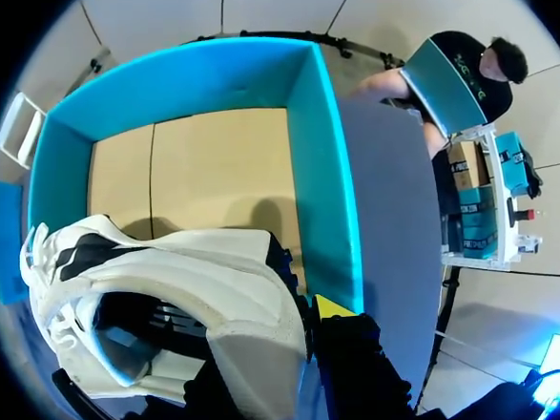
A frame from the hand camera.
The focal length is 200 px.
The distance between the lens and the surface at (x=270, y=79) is 21.6 centimeters.
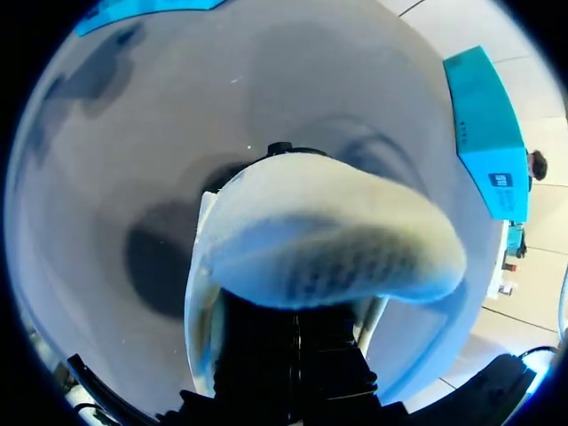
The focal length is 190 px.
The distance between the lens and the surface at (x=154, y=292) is 10.7 centimeters.
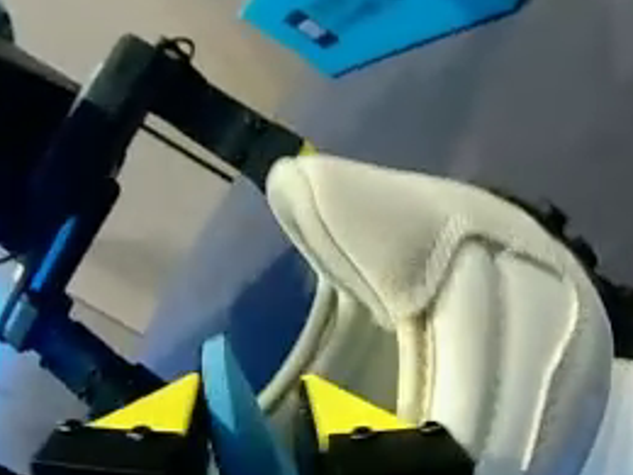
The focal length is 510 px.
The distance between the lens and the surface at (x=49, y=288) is 17.9 centimeters.
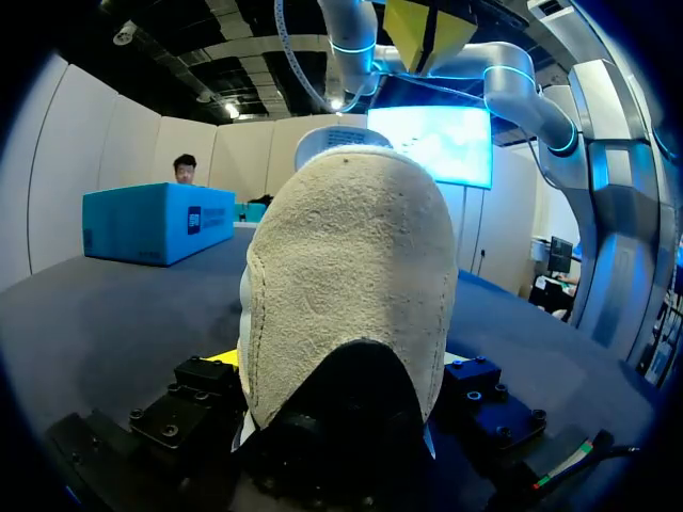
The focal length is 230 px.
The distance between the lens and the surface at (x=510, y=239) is 210.1 centimeters.
